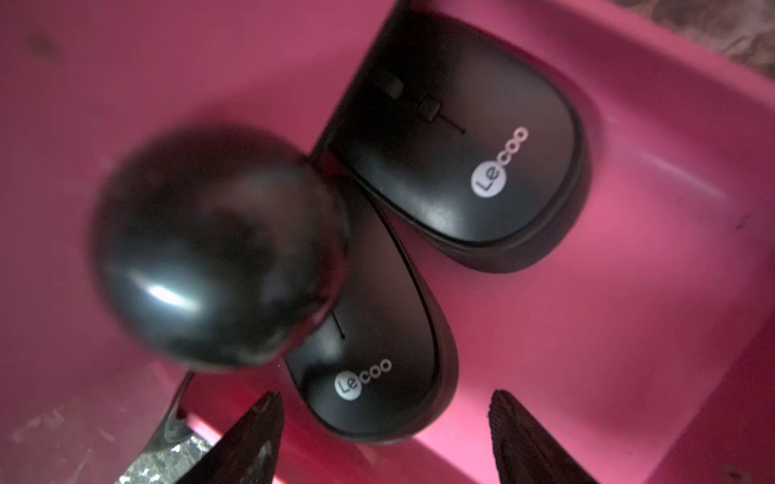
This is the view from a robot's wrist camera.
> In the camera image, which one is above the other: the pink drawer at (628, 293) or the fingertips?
the pink drawer at (628, 293)
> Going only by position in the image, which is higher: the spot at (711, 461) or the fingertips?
the fingertips
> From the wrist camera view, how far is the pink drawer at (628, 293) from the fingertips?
10.6 cm
